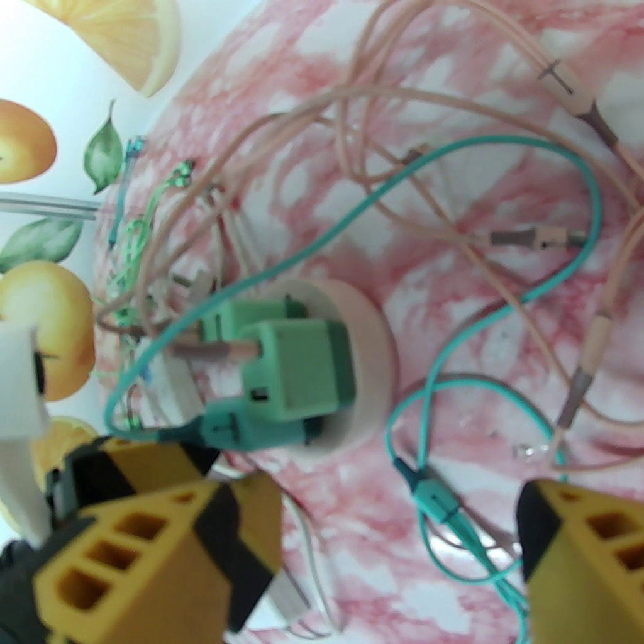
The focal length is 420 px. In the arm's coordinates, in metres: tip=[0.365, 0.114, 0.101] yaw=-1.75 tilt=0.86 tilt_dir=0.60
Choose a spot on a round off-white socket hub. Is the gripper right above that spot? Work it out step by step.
Round off-white socket hub: at (328, 298)
Going straight down, the gripper lands at: (529, 434)
Gap right in the picture ≈ -0.084 m
Gap up in the picture ≈ 0.062 m
Picture right, in the arm's axes = (cos(yaw), sin(yaw)) = (cos(-1.75), sin(-1.75)) = (-0.178, -0.984)
Picture up, in the arm's axes = (-sin(yaw), cos(yaw)) = (0.984, -0.178)
Move = gap right × picture right + gap up × picture up = -0.084 × (-0.178, -0.984) + 0.062 × (0.984, -0.178) = (0.076, 0.072) m
Target = tip + move = (0.365, 0.114) + (0.076, 0.072) = (0.441, 0.186) m
Distance to move = √(0.076² + 0.072²) = 0.105 m
Lined up (within 0.02 m)? 0.105 ≥ 0.02, so no
